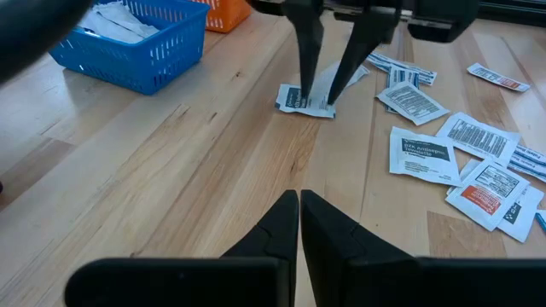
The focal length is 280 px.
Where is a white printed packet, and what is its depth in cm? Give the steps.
Position in the image: (423, 160)
Endpoints: (390, 149), (456, 163)
Apparent span = √((456 − 390)² + (163 − 149)²) = 67 px
Real span ≈ 5.2 cm
Distance = focal length × real span ÷ apparent span = 280 × 5.2 ÷ 67 = 21.7 cm
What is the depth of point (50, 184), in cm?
19.4
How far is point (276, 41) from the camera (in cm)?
37.7
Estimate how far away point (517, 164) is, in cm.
22.6
